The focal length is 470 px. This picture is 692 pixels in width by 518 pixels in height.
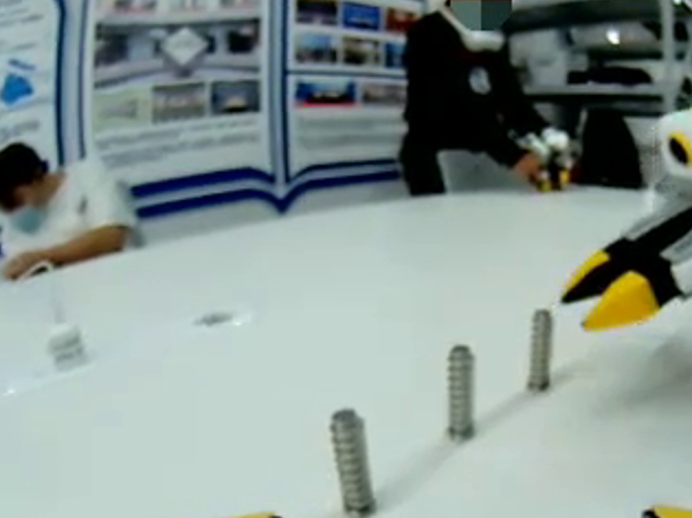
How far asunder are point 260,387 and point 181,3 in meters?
2.136

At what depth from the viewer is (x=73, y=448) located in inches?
10.69

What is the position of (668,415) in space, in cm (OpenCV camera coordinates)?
(20.3, 10.0, 23.4)

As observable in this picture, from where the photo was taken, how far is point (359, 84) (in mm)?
2492

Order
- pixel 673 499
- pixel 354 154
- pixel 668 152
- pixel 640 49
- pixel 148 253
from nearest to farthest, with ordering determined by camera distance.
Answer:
pixel 673 499 < pixel 668 152 < pixel 148 253 < pixel 354 154 < pixel 640 49

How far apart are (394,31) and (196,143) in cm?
132.1

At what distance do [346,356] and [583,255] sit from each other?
43.5cm

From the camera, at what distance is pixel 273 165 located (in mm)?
2322

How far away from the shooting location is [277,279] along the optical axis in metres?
0.626

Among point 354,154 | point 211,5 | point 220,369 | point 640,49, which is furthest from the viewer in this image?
point 640,49

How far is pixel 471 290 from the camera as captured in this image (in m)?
0.516

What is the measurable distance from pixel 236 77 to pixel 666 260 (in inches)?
86.76

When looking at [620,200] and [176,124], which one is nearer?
[620,200]

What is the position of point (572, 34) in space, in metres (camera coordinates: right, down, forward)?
(1.847, -2.037, 3.399)

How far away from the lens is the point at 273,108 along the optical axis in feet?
7.407

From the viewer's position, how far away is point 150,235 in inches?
80.68

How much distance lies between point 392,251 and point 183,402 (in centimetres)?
46.3

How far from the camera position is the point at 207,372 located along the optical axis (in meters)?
0.374

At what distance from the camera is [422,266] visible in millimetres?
629

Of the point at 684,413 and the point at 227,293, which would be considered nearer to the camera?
the point at 684,413

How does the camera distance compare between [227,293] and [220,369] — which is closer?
[220,369]

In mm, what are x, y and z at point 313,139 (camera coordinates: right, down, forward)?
(-190, -628, 2417)

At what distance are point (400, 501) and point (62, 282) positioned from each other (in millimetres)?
784
